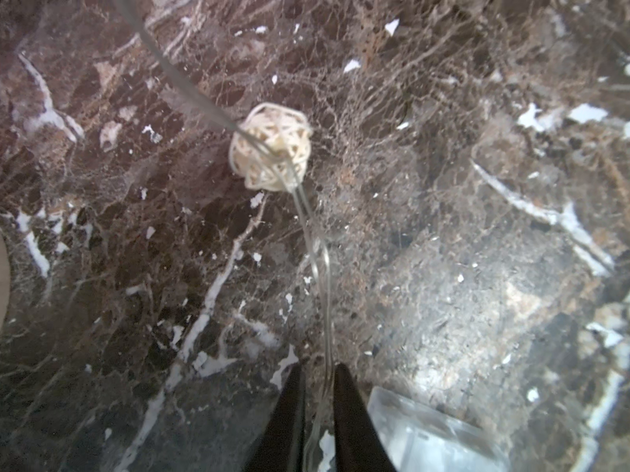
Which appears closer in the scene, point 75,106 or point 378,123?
point 378,123

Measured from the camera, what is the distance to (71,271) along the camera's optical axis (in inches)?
5.66

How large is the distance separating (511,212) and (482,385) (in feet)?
0.239

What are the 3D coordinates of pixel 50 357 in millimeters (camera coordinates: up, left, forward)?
(-59, 138, 141)

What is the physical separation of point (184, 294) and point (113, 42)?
0.144 meters

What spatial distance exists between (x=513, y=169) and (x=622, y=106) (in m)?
0.055

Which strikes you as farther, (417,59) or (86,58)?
(86,58)

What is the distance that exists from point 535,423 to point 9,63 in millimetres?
332

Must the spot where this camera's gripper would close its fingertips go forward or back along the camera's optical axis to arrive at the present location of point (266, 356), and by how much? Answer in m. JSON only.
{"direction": "forward", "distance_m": 0.031}

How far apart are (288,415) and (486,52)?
6.60 inches

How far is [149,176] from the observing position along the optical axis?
0.469 ft

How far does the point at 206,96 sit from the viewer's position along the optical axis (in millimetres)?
143

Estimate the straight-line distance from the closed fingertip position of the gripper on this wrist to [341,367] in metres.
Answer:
0.009

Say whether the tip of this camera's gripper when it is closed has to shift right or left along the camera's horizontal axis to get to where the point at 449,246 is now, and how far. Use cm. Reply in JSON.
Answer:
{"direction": "right", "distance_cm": 6.1}

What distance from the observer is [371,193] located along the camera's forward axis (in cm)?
12.8

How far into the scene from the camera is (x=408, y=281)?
123mm

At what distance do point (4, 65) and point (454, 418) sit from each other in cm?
30.7

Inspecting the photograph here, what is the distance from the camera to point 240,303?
0.131 m

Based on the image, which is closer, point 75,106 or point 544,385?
point 544,385

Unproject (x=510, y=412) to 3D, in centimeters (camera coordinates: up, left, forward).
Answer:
(-7.0, -8.3, 11.4)

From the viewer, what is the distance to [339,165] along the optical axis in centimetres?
13.1

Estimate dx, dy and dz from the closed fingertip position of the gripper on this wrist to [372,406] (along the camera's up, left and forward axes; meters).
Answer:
(-0.023, -0.024, 0.022)

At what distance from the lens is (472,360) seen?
0.384 feet

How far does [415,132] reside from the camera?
12.8 cm

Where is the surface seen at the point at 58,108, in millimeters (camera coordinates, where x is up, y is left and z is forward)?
(70, 149, 154)
